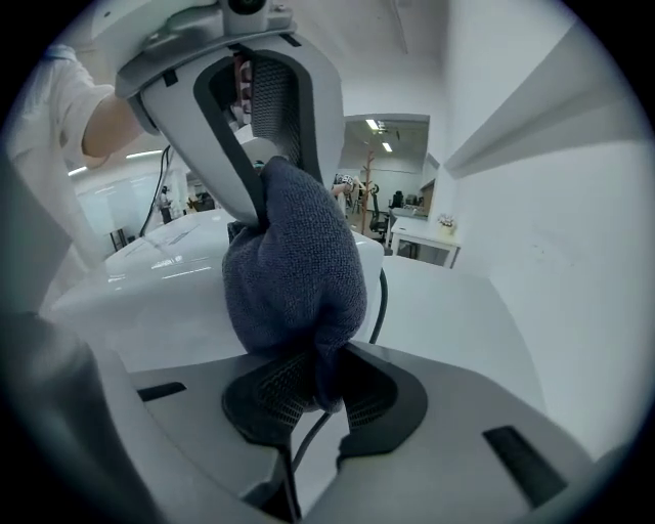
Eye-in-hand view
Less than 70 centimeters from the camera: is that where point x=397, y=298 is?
yes
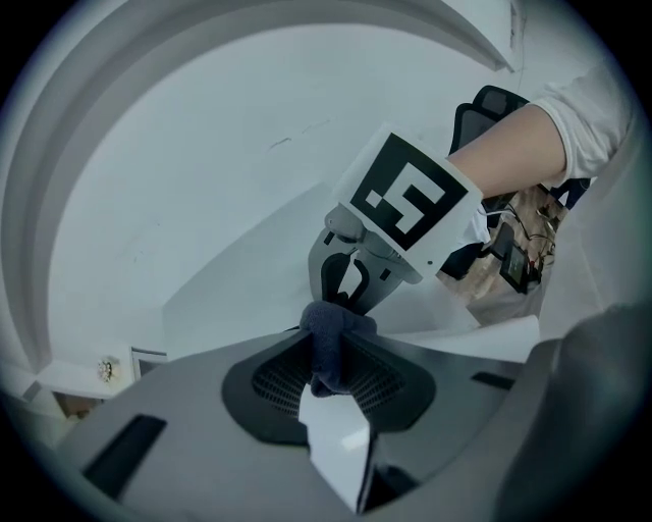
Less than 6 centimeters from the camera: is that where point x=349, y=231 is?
no
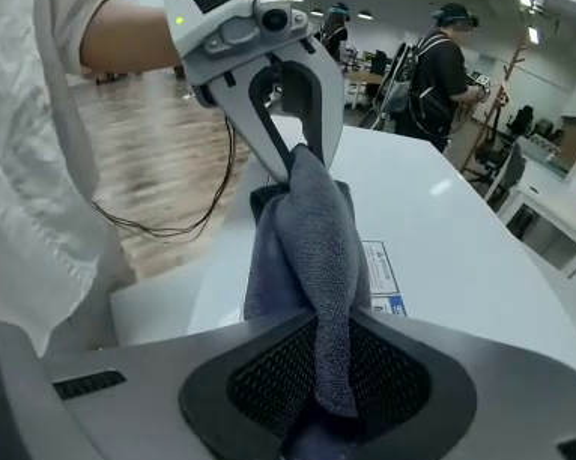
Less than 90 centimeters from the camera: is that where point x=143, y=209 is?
no
